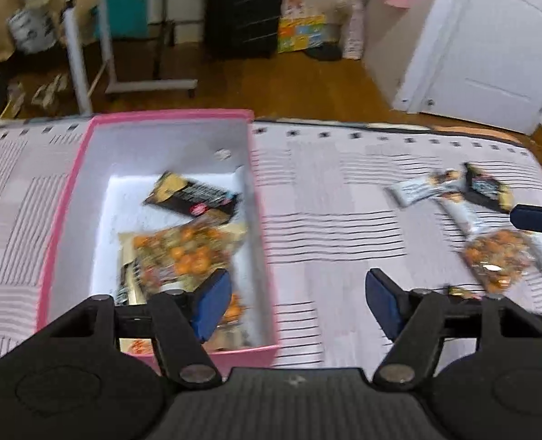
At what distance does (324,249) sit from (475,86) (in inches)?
57.22

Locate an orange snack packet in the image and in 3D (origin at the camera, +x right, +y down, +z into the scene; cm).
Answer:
[185, 252], at (-8.3, 3.2, 32.2)

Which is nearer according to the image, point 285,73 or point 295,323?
point 295,323

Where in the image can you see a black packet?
[195,199]

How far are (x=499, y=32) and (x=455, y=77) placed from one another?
32.3 centimetres

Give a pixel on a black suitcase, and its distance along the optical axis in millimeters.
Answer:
(242, 7), 1288 millimeters

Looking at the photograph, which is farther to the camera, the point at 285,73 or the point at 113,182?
the point at 285,73

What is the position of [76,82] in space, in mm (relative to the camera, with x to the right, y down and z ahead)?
(-584, -390, 821)

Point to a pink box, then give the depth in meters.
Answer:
(63,228), 0.297 meters

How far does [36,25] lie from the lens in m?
1.049

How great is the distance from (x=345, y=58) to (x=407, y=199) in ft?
4.969

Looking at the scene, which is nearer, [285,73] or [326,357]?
[326,357]

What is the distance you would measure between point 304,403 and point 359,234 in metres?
0.405

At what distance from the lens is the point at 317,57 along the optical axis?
1633 mm

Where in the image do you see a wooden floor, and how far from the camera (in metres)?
(291, 83), 1.465 metres

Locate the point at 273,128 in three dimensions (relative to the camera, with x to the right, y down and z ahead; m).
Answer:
(0.004, -0.155, 0.564)

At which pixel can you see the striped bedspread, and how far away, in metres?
(336, 243), 0.435 metres

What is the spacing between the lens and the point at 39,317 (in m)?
0.232

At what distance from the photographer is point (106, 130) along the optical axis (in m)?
0.386

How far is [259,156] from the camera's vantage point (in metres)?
0.519

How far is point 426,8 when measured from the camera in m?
1.080

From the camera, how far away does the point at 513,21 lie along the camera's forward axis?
1.020m

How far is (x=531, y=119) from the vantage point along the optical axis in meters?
1.466
